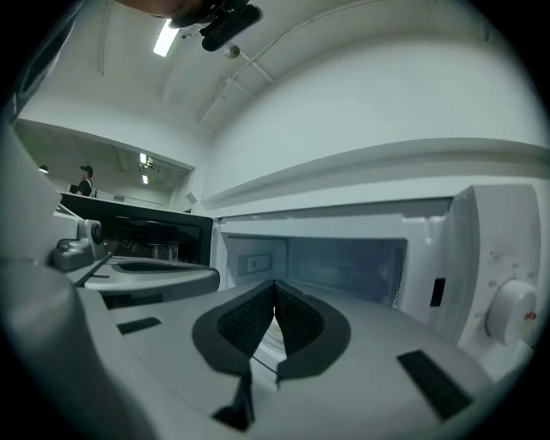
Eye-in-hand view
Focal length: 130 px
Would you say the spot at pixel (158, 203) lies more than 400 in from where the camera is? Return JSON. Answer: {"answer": false}
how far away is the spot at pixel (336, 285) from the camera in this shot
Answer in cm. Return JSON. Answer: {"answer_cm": 32.0}
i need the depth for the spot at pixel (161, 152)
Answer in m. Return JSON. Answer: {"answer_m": 1.621}
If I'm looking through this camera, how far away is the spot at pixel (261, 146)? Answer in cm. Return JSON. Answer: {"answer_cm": 116.3}
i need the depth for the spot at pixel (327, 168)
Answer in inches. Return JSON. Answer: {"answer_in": 33.0}
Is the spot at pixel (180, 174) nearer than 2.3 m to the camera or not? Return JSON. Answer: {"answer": false}
